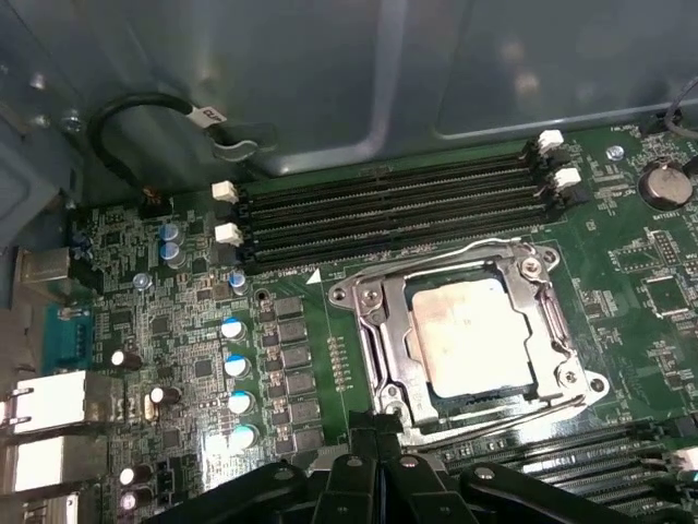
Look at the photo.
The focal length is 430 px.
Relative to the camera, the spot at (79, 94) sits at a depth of 0.145 meters.
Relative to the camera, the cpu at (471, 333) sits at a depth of 0.172 meters.
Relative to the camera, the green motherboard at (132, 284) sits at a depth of 0.187 meters.
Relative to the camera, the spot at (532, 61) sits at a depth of 0.170 meters.
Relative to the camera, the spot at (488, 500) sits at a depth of 0.102 meters.
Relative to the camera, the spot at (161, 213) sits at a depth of 0.199 meters.
